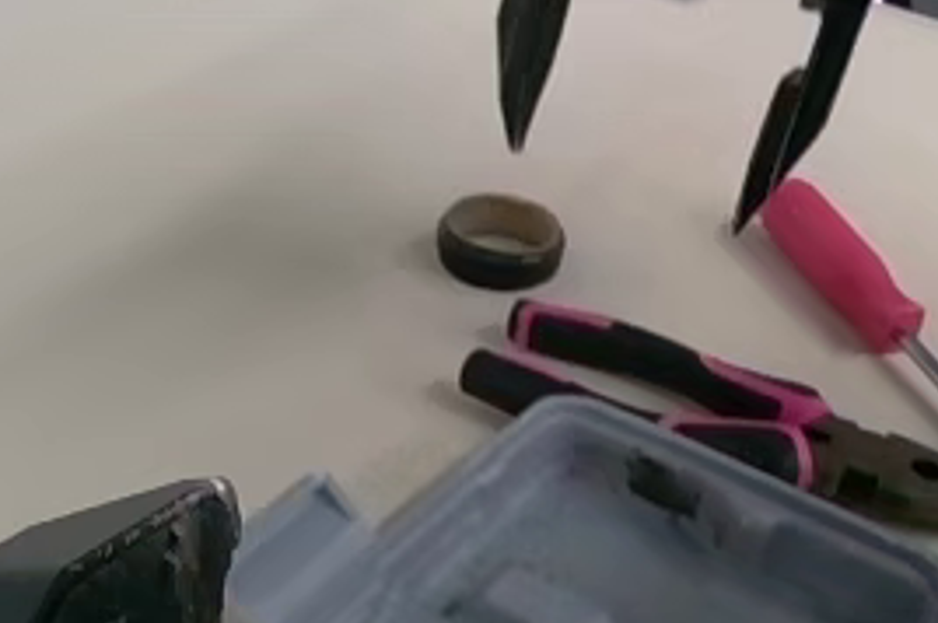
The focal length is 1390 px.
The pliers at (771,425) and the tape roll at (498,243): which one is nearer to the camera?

the pliers

